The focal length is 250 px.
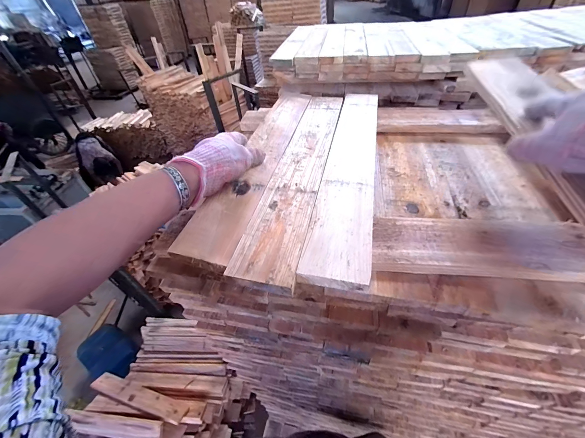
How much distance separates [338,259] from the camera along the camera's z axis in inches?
10.15

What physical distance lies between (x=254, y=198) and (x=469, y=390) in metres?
0.47

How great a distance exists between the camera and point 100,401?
43.10 inches

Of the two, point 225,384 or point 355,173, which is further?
point 225,384

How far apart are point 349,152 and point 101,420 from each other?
142.7 cm

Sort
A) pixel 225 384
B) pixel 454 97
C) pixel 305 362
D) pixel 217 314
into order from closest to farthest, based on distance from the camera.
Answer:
1. pixel 217 314
2. pixel 305 362
3. pixel 454 97
4. pixel 225 384

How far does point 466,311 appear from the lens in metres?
0.26

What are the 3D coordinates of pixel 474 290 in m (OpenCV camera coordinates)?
(0.188, 0.073, 0.260)

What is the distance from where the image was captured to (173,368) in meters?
1.25

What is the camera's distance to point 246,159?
1.145 ft

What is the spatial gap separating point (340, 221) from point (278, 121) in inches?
11.74

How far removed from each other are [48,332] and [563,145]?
478mm

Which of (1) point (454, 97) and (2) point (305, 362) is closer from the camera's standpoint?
(2) point (305, 362)

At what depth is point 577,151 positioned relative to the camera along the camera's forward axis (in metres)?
0.22

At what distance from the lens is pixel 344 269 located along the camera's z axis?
0.25 m

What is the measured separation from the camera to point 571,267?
0.827 feet

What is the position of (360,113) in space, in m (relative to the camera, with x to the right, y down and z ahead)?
(0.138, -0.216, 0.516)

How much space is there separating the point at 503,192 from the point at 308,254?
0.32 meters

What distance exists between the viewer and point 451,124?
19.38 inches

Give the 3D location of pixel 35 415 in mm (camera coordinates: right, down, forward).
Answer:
(-163, 124, 159)

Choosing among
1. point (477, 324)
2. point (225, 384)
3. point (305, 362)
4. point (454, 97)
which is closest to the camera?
point (477, 324)

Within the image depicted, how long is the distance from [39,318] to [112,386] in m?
1.32

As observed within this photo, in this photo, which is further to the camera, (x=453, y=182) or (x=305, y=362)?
(x=305, y=362)
